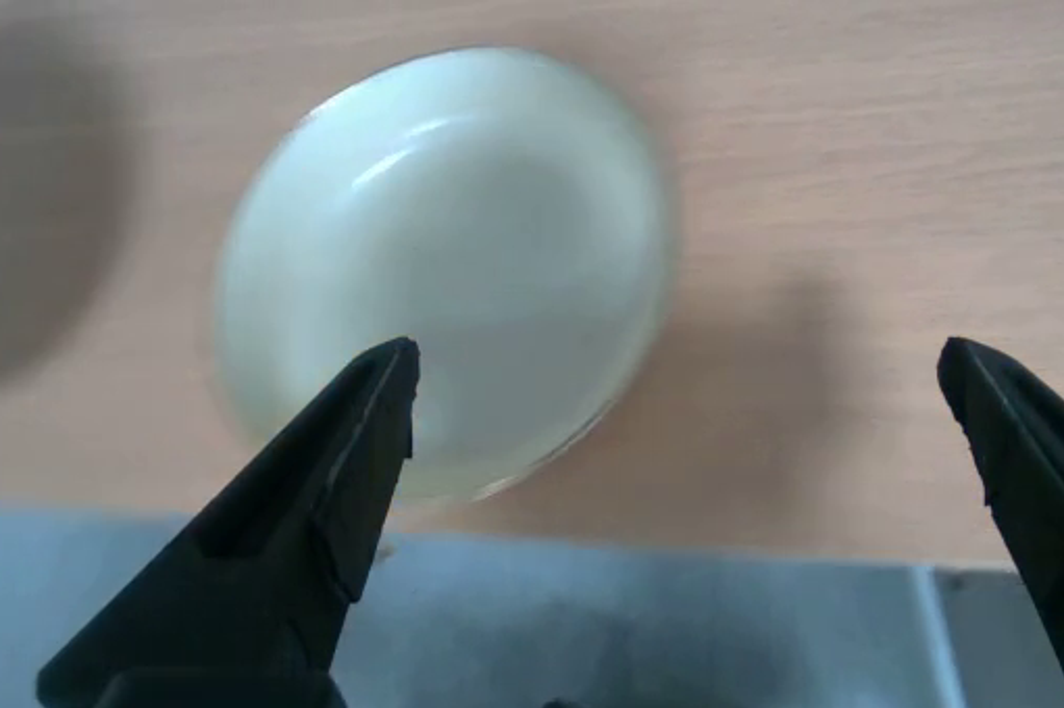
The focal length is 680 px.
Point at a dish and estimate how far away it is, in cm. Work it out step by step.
Pixel: (448, 271)
Opposite edges: (254, 179), (641, 360)
Size in the image = √((641 - 254)² + (360 - 179)²) = 427 px
Real size ≈ 14.8 cm
Distance from the camera = focal length × real size / size in the image = 680 × 14.8 / 427 = 23.6 cm
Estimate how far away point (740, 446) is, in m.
0.20
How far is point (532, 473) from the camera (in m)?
0.21
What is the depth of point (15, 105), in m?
0.35
